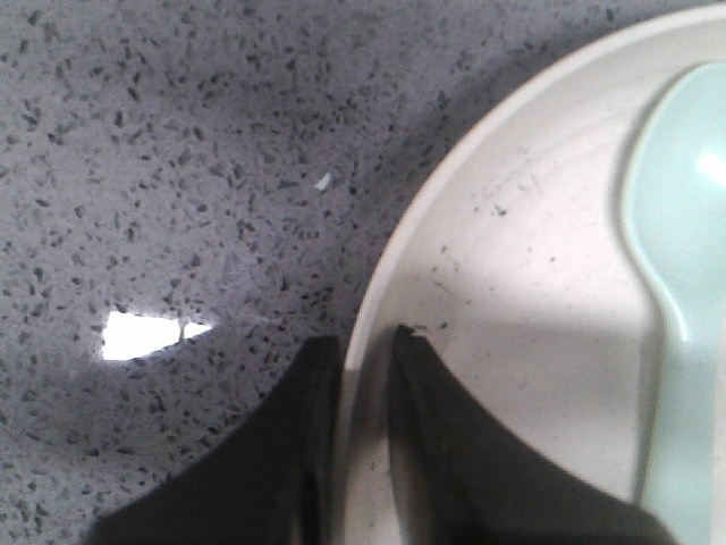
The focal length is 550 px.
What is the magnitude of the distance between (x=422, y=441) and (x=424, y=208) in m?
0.054

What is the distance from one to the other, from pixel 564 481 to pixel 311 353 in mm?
54

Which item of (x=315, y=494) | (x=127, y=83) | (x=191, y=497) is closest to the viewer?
(x=191, y=497)

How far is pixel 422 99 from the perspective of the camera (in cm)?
13.0

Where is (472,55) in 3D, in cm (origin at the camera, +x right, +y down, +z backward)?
(2.5, -4.5, -13.0)

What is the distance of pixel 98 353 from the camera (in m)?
0.124

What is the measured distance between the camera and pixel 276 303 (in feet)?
0.420

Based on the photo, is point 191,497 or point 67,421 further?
point 67,421

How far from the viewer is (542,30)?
13.2cm

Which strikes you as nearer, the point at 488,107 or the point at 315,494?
the point at 315,494

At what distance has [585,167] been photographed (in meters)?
0.132

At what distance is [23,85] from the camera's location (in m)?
0.121

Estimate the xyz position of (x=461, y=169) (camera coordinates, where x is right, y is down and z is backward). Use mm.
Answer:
(22, -17, -123)

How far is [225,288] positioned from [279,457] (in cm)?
6.0

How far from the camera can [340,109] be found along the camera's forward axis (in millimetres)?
128

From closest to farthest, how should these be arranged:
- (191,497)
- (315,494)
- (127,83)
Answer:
(191,497) < (315,494) < (127,83)

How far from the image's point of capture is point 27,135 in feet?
0.398

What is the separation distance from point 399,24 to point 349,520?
11.2cm

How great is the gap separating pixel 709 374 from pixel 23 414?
6.30 inches

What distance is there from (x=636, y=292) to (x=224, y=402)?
102 millimetres

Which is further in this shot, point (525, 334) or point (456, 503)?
point (525, 334)

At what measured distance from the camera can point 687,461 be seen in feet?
0.455

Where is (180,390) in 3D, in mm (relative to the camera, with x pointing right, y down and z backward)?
(-41, 32, -126)
